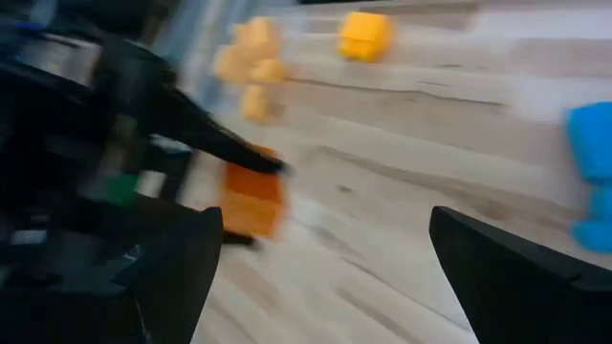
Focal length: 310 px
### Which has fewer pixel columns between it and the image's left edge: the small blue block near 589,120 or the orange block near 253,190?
the orange block

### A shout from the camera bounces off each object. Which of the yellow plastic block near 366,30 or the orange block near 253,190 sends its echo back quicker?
the orange block

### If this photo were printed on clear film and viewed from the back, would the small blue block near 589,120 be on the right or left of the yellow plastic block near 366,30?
left

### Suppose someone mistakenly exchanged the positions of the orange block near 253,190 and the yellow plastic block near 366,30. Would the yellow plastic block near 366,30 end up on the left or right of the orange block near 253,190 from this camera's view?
left

